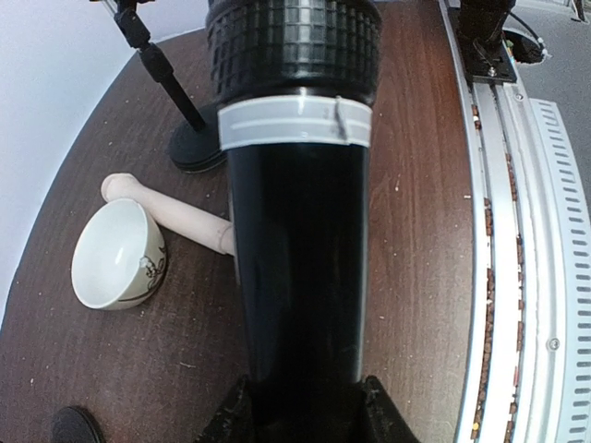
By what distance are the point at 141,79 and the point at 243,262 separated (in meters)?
0.651

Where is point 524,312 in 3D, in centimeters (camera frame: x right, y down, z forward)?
(18.3, 6.7, 20.6)

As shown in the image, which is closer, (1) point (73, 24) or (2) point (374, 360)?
(2) point (374, 360)

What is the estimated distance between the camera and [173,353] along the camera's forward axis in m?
0.271

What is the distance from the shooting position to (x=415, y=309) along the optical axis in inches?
9.25

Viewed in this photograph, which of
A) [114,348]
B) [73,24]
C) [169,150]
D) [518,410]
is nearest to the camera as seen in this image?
[518,410]

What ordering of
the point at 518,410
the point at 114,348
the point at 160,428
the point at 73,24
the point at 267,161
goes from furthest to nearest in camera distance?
the point at 73,24, the point at 114,348, the point at 160,428, the point at 518,410, the point at 267,161

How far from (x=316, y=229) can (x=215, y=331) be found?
0.244 meters

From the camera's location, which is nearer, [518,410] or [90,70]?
[518,410]

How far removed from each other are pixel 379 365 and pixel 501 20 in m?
0.424

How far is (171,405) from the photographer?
9.79 inches

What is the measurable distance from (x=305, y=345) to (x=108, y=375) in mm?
336

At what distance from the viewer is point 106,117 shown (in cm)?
50.9

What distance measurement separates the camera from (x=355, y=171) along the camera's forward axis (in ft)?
0.203

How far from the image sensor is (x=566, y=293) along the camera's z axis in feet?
0.648

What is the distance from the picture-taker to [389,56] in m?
0.367

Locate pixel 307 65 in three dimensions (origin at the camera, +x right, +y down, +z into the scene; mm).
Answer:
(1, -31, 54)

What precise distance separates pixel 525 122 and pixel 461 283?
0.208 meters

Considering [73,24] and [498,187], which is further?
[73,24]

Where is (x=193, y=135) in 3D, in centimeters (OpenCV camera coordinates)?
(-13.8, -12.0, 36.2)

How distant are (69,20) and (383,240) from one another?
0.785 m

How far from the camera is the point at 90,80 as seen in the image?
0.546m

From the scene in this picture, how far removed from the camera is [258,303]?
65 mm
